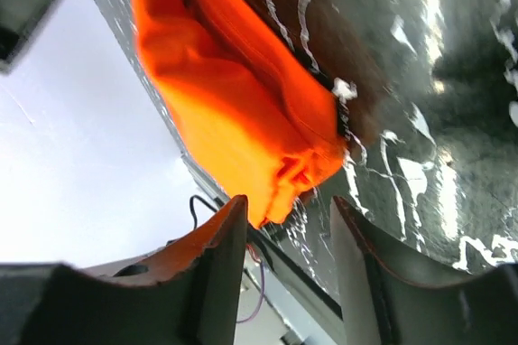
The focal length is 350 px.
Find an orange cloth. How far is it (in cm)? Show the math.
Position in the image: (255, 119)
Edges: (166, 102), (259, 19)
Span in the image = √((259 - 166)² + (102 - 19)²) = 125 px
Physical span ≈ 6.5 cm
Depth = focal length · physical span / span in the image = 350 · 6.5 / 125 = 18.2 cm
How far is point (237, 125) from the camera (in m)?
0.171
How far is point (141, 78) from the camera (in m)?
0.694
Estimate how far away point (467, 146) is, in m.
0.120
